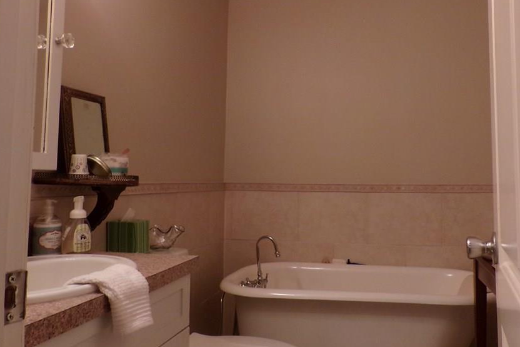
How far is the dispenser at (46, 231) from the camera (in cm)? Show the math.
Edges: (48, 199), (45, 255)
True span ~ 15.8 cm
Span in the image = sqrt((48 - 45)**2 + (255 - 199)**2) = 56 px
Focal length ~ 480 px
Distance = focal length * true span / span in the image = 480 * 15.8 / 56 = 135.4 cm
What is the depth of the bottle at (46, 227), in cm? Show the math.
Edges: (47, 199), (46, 255)
True span ~ 15.8 cm
Span in the image = sqrt((47 - 46)**2 + (255 - 199)**2) = 56 px
Distance = focal length * true span / span in the image = 480 * 15.8 / 56 = 135.4 cm
